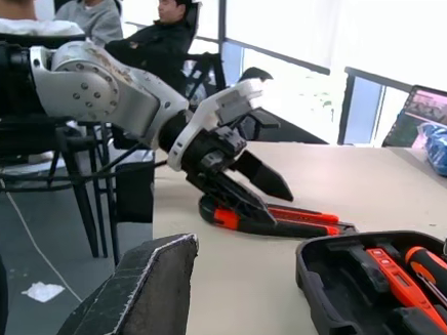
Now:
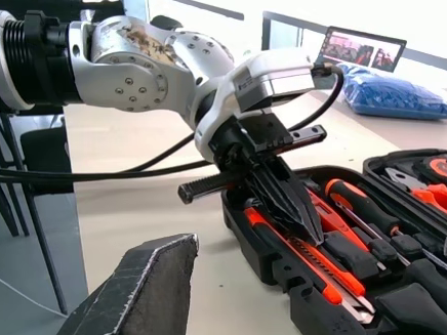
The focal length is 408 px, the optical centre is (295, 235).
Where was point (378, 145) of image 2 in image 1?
out of view
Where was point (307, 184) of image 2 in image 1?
[385, 249]
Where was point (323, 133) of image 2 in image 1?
moved
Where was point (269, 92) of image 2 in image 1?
moved
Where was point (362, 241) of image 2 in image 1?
[445, 323]
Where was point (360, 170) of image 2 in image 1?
[442, 237]
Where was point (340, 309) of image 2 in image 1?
out of view
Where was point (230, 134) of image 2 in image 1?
moved
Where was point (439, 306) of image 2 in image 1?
out of view
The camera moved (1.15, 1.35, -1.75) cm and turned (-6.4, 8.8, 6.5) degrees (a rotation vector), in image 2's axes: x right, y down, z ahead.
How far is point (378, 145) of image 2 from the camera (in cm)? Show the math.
In image 1: out of view, so can't triangulate
Estimated depth ~ 53.9 cm
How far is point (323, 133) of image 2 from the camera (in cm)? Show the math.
In image 1: it moved, so can't triangulate
Estimated depth ~ 31.9 cm
